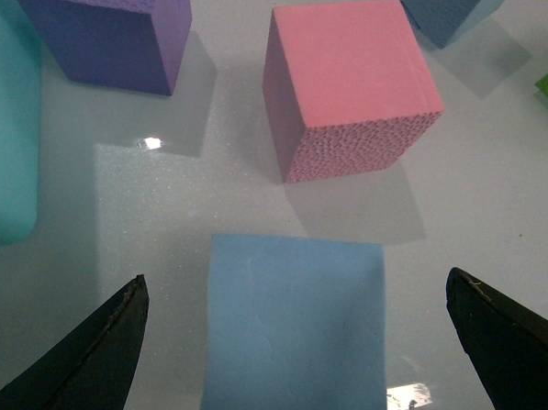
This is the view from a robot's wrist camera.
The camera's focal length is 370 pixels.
Own-frame vertical fingertip shift toward the blue block located at (295, 323) ... down
the pink block located at (351, 80) lateral offset from jaws (centimetres) ... right by 3
TCP advance needed to reach the pink block located at (351, 80) (centimetres) ... 7
up/down move to align with the pink block located at (351, 80) (tool frame) (centimetres) ... up by 4
